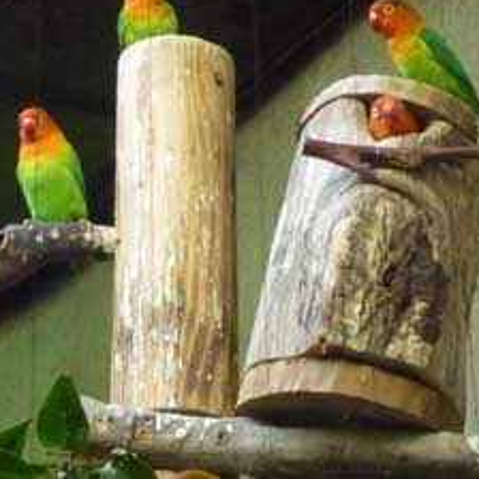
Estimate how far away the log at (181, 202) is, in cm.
173.0
